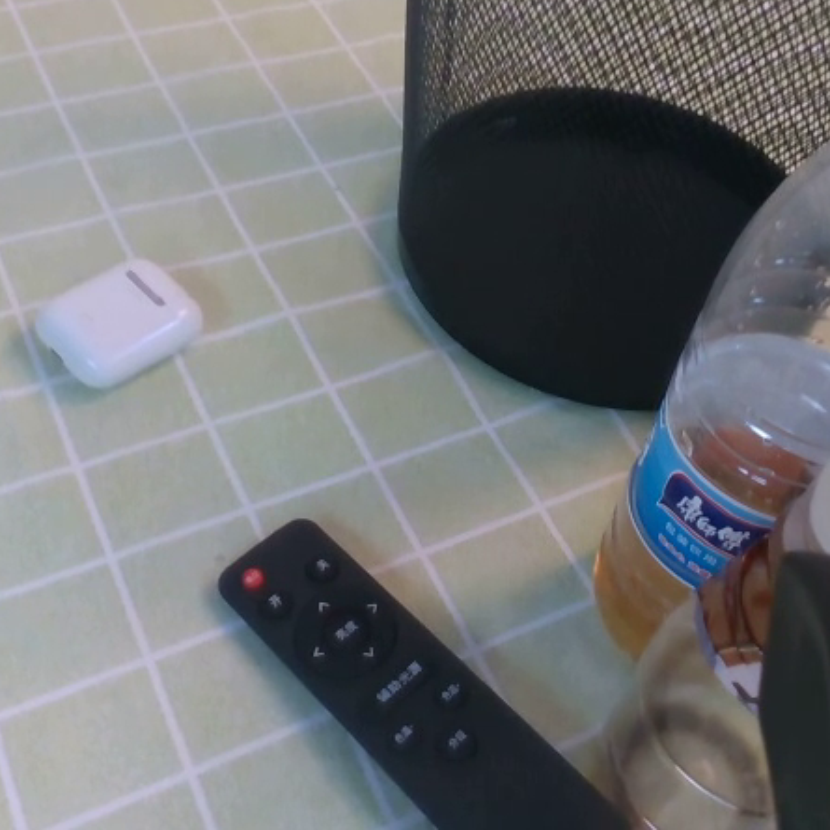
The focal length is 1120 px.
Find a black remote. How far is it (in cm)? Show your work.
Pixel: (461, 754)
Edge pixels: (373, 756), (461, 662)
Size in pixels = sqrt((461 - 373)^2 + (756 - 662)^2) = 129 px
True size: about 3.8 cm
Depth = focal length * true size / size in pixels = 1120 * 3.8 / 129 = 33.0 cm
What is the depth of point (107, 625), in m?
0.361
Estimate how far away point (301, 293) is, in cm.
45.7
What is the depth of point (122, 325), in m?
0.413
